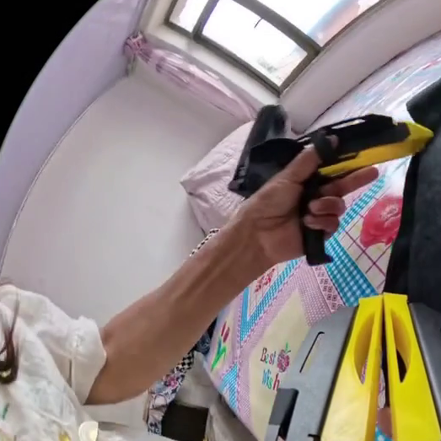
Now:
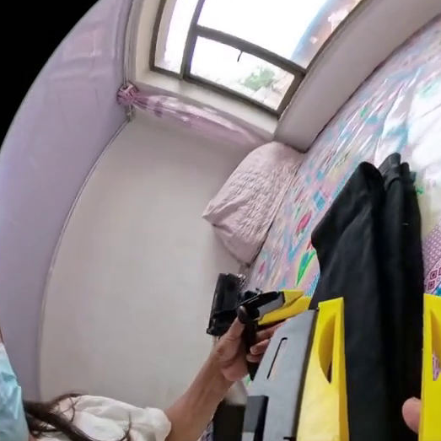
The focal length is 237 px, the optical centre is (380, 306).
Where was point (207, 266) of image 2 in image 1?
[175, 241]
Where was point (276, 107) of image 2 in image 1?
[280, 82]
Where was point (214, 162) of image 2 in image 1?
[201, 131]
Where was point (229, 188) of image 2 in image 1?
[214, 156]
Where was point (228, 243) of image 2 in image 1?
[202, 215]
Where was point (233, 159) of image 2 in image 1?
[221, 132]
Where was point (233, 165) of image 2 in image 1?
[221, 137]
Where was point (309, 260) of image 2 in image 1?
hidden
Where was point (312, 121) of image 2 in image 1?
[315, 102]
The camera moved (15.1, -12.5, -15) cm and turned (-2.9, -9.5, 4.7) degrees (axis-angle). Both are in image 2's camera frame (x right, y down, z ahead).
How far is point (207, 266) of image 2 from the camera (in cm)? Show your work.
Match in image 1: (175, 241)
Lens distortion: too large to triangulate
Depth by eye ≈ 195.3 cm
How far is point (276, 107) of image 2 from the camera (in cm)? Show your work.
Match in image 1: (280, 82)
Lens distortion: too large to triangulate
Depth by eye ≈ 160.5 cm
